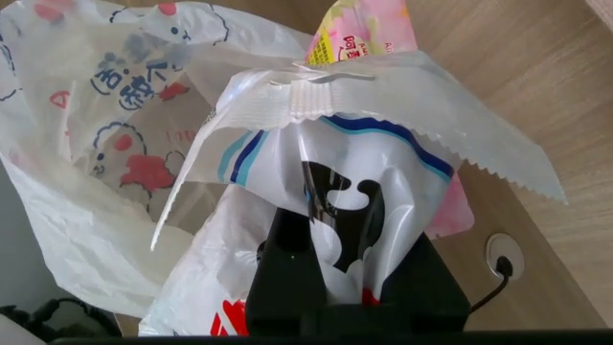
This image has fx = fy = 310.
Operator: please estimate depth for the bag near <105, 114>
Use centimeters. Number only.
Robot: 28.7
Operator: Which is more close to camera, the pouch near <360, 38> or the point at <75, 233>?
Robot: point at <75, 233>
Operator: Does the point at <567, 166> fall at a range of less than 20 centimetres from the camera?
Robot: No.
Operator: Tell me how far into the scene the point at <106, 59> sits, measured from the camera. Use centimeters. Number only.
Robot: 27.6
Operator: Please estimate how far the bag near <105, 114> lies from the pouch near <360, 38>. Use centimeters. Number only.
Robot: 23.7
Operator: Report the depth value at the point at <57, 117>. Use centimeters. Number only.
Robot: 23.8
